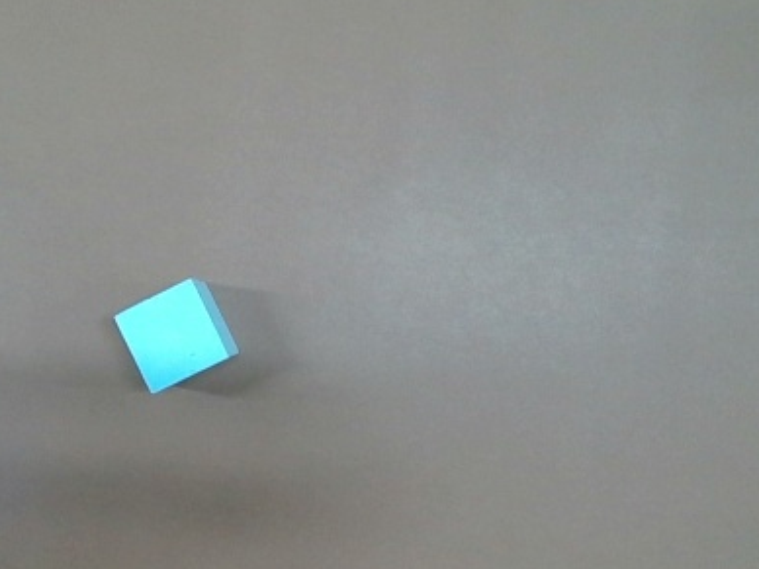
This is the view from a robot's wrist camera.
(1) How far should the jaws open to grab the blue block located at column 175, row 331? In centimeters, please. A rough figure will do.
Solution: 6 centimeters
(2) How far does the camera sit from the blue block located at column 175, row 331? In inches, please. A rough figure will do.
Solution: 20 inches
